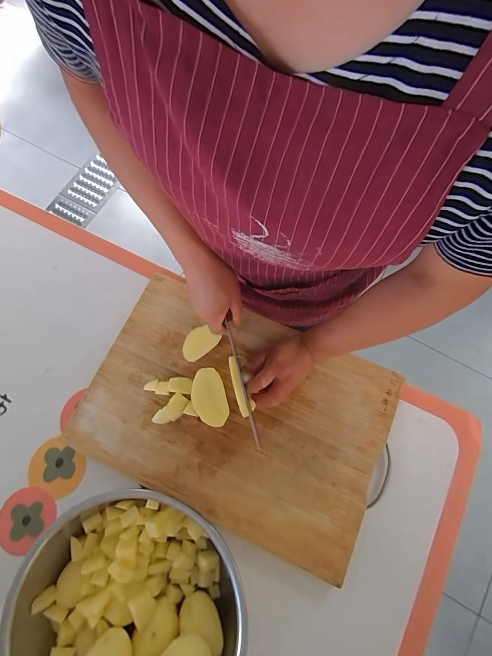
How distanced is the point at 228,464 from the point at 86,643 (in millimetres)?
293

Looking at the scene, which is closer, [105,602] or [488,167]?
[488,167]

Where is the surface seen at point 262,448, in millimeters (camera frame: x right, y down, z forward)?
(28, 200, 500)

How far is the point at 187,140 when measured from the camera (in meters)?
0.197

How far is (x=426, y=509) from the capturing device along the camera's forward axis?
0.491m

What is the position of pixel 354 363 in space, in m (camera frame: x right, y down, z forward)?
(0.194, 0.063, 0.537)

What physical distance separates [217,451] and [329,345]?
25.3 centimetres

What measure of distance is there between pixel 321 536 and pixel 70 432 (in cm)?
44.3

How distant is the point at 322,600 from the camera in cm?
47.4

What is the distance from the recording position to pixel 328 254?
0.227 m

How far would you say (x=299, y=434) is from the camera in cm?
50.3

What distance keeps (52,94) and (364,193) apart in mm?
2662

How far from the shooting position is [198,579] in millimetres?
453

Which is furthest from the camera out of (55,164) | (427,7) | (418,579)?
(55,164)

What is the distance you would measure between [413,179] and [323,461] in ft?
1.452

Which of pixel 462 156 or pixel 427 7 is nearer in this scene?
pixel 427 7

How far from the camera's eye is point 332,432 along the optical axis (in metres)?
0.506

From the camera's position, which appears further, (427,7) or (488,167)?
(488,167)

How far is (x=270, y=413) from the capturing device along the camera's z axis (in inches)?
20.27

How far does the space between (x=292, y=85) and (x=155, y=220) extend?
254 millimetres

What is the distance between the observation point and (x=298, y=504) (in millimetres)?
474

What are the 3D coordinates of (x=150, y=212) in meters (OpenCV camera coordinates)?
(-0.118, -0.143, 0.380)

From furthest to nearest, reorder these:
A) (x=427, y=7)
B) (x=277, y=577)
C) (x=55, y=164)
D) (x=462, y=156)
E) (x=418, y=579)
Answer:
(x=55, y=164) > (x=277, y=577) > (x=418, y=579) > (x=462, y=156) > (x=427, y=7)
